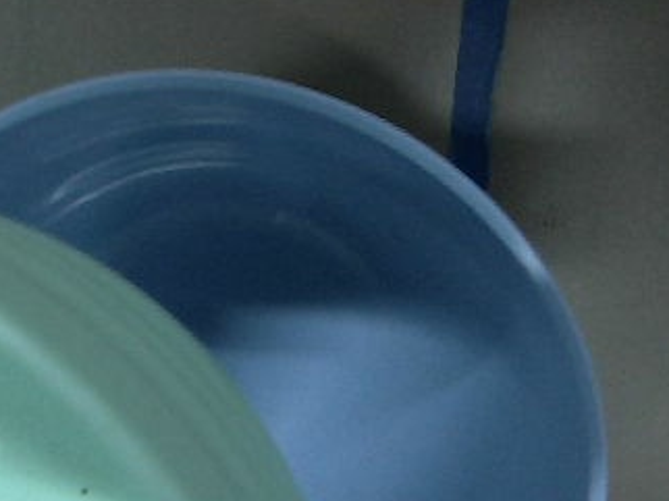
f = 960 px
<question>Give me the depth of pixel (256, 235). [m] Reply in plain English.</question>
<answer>0.232 m.</answer>
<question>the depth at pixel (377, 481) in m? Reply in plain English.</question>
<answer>Around 0.240 m.</answer>
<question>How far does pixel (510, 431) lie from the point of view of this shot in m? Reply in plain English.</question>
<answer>Estimated at 0.211 m.</answer>
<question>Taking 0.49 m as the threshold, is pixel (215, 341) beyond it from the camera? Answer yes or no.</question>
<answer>no</answer>
